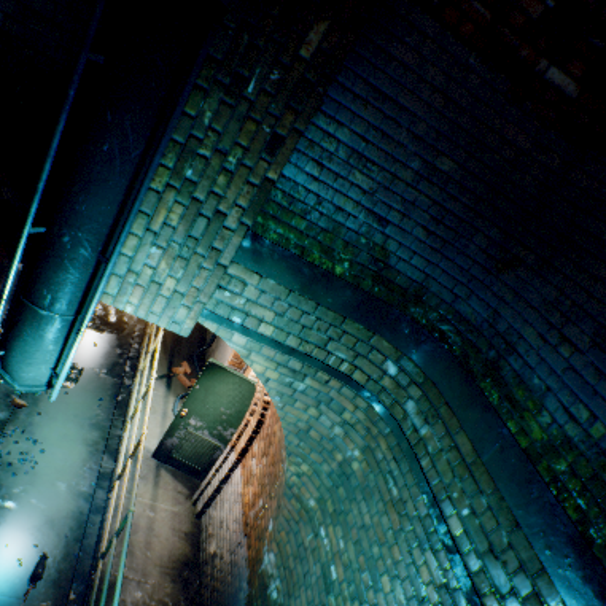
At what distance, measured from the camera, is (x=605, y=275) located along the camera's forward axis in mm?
3312

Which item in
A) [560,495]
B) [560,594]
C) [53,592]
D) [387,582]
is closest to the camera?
[560,594]

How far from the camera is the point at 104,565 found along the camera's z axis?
5.81m

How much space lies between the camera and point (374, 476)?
426 cm

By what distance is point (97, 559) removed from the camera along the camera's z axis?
583 centimetres

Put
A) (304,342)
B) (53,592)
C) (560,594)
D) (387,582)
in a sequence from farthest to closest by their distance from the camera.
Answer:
(53,592)
(304,342)
(387,582)
(560,594)

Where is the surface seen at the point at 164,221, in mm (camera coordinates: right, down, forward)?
(-963, -551, 3535)

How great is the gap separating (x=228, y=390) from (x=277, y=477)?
2075 mm

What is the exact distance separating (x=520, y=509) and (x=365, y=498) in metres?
1.53

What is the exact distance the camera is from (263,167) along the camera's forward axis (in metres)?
3.47

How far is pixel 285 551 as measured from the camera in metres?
4.85

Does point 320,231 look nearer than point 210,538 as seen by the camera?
Yes

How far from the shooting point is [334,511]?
14.7 ft

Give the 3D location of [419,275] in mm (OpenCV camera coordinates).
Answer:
(891, -195, 4123)

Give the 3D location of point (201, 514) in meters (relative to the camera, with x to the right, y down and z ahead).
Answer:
(-1.53, 3.17, 7.21)

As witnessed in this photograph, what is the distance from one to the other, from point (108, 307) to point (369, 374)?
940 cm

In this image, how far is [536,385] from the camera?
11.0ft

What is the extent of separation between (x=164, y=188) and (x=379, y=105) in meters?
1.49

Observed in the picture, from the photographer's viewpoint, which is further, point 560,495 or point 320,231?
point 320,231

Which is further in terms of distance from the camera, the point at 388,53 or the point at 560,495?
the point at 388,53

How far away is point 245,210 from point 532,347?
214cm

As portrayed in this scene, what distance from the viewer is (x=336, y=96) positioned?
3452 mm

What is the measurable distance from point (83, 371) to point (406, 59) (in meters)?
8.77
